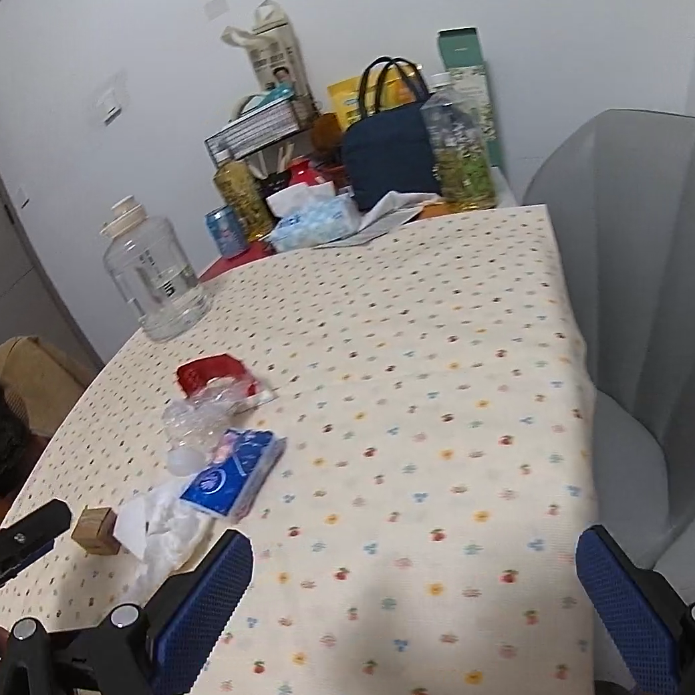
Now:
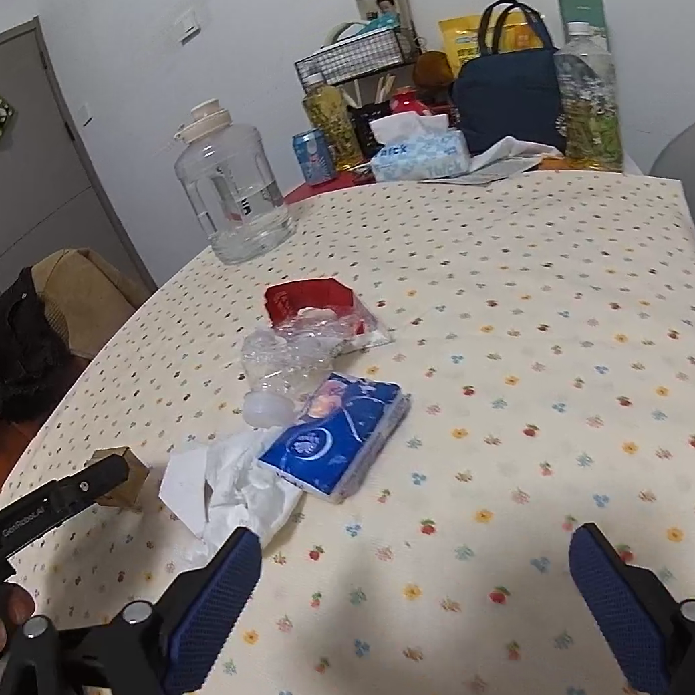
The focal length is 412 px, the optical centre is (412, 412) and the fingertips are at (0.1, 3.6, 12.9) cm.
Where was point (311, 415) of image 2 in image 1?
[215, 462]
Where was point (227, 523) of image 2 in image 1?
[161, 545]
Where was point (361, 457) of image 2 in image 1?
[247, 487]
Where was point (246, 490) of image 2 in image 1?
[171, 520]
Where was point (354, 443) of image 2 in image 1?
[240, 477]
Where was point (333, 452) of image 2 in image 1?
[226, 486]
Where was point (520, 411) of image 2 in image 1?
[364, 439]
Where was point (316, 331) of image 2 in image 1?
[215, 398]
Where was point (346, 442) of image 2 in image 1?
[235, 477]
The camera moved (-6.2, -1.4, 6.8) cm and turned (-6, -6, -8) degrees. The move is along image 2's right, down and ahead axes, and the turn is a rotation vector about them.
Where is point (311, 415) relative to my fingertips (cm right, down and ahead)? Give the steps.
Match in image 1: (215, 462)
Lens distortion: too large to triangulate
Depth ≈ 23.0 cm
Right of the camera = (x - centre x) × depth / focal length = (311 - 412) × 23.0 / 412 = -5.6 cm
Down from the camera = (y - centre y) × depth / focal length = (415 - 412) × 23.0 / 412 = 0.2 cm
Offset = (right, down, depth) - fingertips = (-5.6, 0.2, 23.0) - (0.1, 3.6, 12.9) = (-5.7, -3.4, 10.1) cm
Is that point where the fingertips would close? no
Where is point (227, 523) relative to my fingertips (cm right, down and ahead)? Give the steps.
Match in image 1: (161, 545)
Lens distortion: too large to triangulate
Depth ≈ 18.7 cm
Right of the camera ≈ -9.3 cm
Down from the camera ≈ 5.6 cm
Offset = (right, down, depth) - fingertips = (-9.3, 5.6, 18.7) - (0.1, 3.6, 12.9) = (-9.4, 2.0, 5.8) cm
Is that point where the fingertips would close? no
